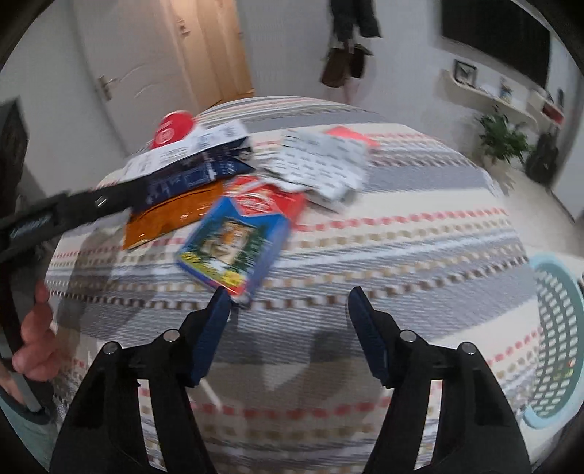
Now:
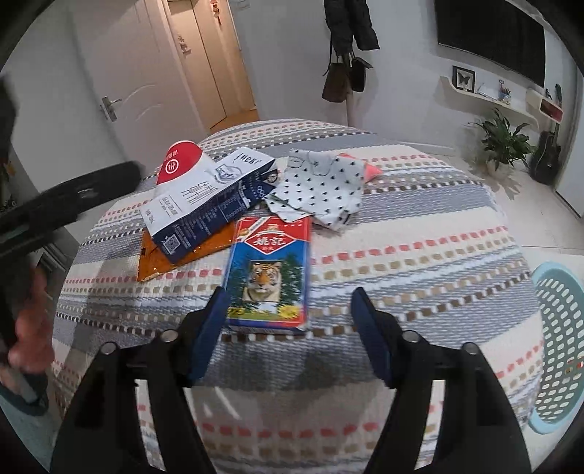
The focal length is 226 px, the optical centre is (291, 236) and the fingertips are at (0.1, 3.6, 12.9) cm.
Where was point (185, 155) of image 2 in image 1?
[179, 124]
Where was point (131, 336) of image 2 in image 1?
[114, 307]
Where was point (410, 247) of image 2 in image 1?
[407, 219]
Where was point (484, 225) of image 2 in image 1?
[481, 206]
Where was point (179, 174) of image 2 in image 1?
[172, 141]
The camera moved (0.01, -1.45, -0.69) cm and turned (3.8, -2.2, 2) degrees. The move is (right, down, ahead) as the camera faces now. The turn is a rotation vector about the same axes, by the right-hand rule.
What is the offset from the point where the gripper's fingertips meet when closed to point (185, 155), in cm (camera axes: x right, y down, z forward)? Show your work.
In image 1: (179, 124)
Lens distortion: too large to triangulate
Depth ≈ 24.4 cm
Right of the camera ≈ -13.1 cm
Down from the camera ≈ -10.2 cm
Offset = (right, down, depth) − fingertips = (-13.1, -10.2, 24.4) − (0.1, 3.6, 12.9) = (-13.2, -13.8, 11.5) cm
Would closing now pinch that exact spot? no
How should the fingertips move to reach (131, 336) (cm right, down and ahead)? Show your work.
In image 1: (114, 307)
Lens distortion: too large to triangulate
Depth ≈ 14.4 cm
Right of the camera ≈ -13.8 cm
Down from the camera ≈ 8.6 cm
Offset = (right, down, depth) − fingertips = (-13.8, 8.6, 14.4) − (0.1, 3.6, 12.9) = (-13.9, 5.0, 1.5) cm
Would closing now pinch that exact spot? no
